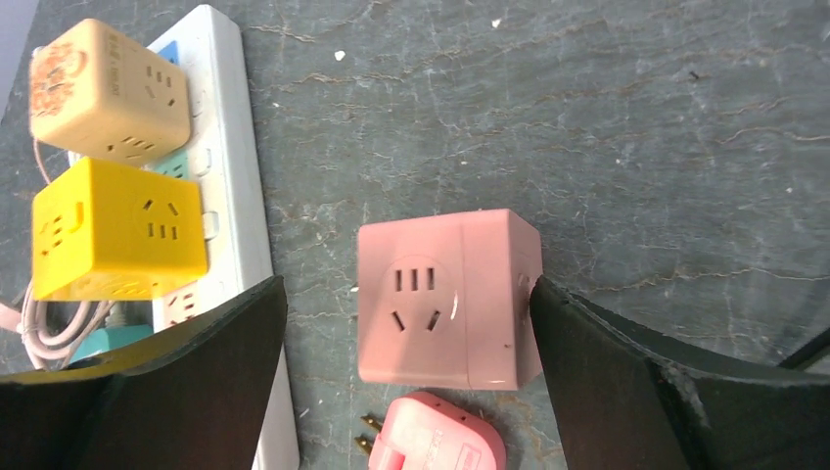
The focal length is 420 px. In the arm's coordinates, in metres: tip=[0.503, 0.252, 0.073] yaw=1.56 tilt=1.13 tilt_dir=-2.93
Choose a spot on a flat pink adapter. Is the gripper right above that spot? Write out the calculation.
Flat pink adapter: at (436, 435)
Where the gripper would land: (408, 283)
Error right in the image: about -0.008 m (measured parallel to the ground, though from here the point appears right of the landing spot)
Error up in the image: about -0.062 m
Image right, in the arm's axes = (cos(yaw), sin(yaw)) = (cos(1.56), sin(1.56)) = (0.011, 1.000)
Image up, in the arm's axes = (-sin(yaw), cos(yaw)) = (-1.000, 0.011)
Move = error right * image right + error up * image up = -0.008 * (0.011, 1.000) + (-0.062) * (-1.000, 0.011) = (0.062, -0.009) m
Target = tip + move = (0.503, 0.252) + (0.062, -0.009) = (0.565, 0.243) m
Distance to move = sqrt(0.062^2 + (-0.009)^2) = 0.063 m
Lined up (within 0.02 m)? 0.063 >= 0.02, so no
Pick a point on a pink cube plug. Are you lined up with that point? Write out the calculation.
Pink cube plug: at (449, 299)
Where the gripper would land: (408, 283)
Error right in the image: about 0.016 m
Error up in the image: about -0.006 m
Image right, in the arm's axes = (cos(yaw), sin(yaw)) = (cos(1.56), sin(1.56)) = (0.011, 1.000)
Image up, in the arm's axes = (-sin(yaw), cos(yaw)) = (-1.000, 0.011)
Move = error right * image right + error up * image up = 0.016 * (0.011, 1.000) + (-0.006) * (-1.000, 0.011) = (0.006, 0.016) m
Target = tip + move = (0.503, 0.252) + (0.006, 0.016) = (0.509, 0.268) m
Distance to move = sqrt(0.006^2 + 0.016^2) = 0.017 m
Lined up (within 0.02 m)? 0.017 < 0.02, so yes
